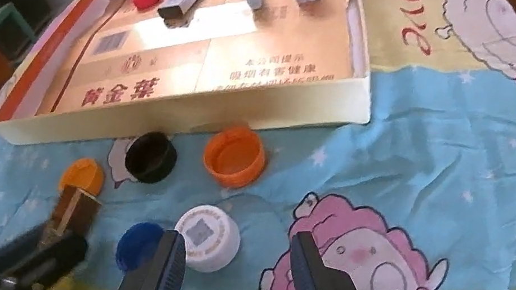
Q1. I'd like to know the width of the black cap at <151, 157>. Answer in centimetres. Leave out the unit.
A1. 3.0

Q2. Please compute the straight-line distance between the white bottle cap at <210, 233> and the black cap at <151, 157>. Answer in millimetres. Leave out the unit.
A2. 70

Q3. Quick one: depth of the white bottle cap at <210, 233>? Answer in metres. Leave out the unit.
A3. 0.153

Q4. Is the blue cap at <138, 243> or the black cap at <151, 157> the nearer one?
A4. blue cap

